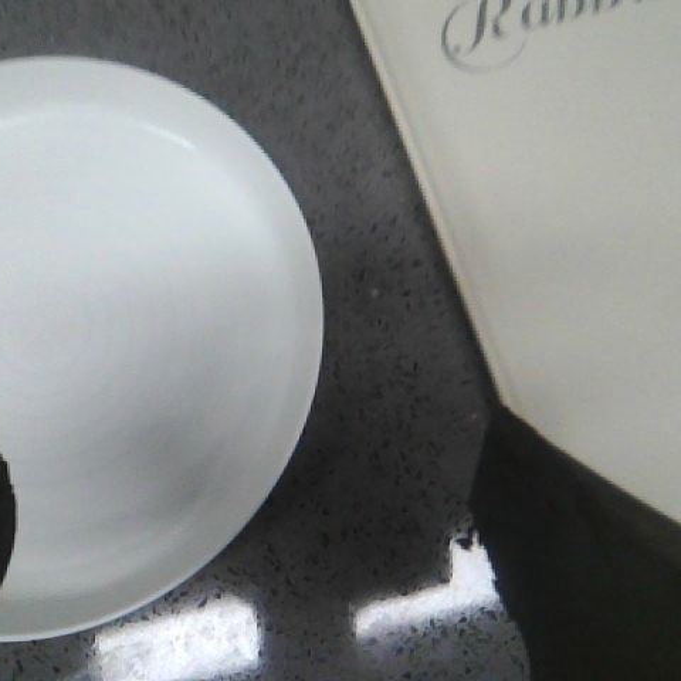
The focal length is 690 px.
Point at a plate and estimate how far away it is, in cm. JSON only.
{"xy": [48, 241], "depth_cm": 23.6}
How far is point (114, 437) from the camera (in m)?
0.22
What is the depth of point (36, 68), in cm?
23.1
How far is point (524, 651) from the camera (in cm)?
18.4
